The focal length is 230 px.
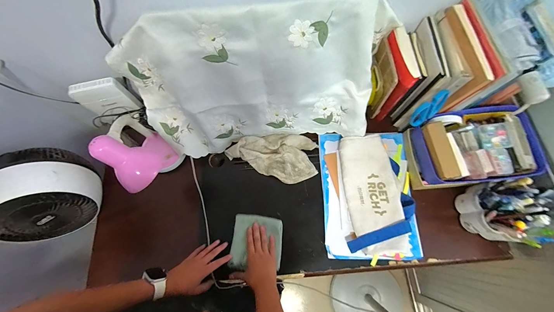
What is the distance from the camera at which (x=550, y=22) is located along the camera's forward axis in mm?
486

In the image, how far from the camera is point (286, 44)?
0.552 metres

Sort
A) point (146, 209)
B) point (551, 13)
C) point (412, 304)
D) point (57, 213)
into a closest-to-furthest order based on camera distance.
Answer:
point (551, 13)
point (57, 213)
point (146, 209)
point (412, 304)

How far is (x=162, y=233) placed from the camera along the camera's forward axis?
76.7cm

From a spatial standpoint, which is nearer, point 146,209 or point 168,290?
point 168,290

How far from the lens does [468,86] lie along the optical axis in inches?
20.89

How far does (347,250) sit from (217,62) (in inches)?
23.63

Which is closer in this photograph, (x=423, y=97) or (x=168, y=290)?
(x=168, y=290)

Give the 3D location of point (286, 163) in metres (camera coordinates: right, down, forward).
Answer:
(0.030, 0.024, 0.735)

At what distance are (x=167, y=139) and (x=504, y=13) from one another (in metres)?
0.893

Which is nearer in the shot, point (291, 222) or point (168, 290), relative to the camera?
point (168, 290)

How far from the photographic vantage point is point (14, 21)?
1.804 ft

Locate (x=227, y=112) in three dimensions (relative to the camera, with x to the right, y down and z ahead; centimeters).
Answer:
(-14.1, -12.4, 66.3)

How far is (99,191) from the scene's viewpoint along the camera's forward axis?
65.9cm

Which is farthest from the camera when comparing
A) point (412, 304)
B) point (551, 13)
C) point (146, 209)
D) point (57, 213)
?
point (412, 304)

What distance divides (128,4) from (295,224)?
70.1 centimetres

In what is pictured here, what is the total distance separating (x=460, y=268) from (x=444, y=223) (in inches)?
14.43

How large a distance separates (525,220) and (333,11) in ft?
2.131

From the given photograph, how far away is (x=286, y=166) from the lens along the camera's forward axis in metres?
0.732

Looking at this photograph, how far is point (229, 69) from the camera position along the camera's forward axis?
0.584 metres

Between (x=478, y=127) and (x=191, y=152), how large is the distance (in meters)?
0.792

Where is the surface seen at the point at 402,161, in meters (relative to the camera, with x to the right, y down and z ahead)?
(0.391, 0.017, 0.727)

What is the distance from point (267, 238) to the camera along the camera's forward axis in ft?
2.133
